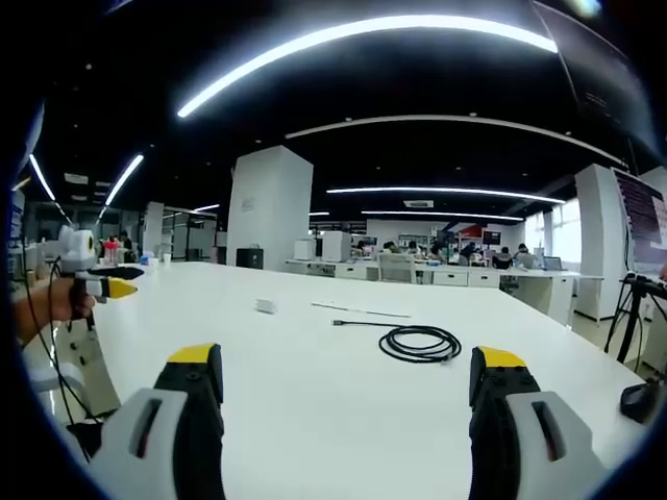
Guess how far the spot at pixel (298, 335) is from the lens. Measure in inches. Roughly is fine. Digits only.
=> 16
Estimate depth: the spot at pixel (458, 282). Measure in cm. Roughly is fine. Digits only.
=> 223
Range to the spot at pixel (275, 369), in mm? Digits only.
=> 268
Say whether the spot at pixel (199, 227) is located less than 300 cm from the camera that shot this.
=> No.
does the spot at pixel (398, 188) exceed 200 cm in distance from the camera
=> Yes.
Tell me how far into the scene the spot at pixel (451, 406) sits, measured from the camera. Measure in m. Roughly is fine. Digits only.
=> 0.18
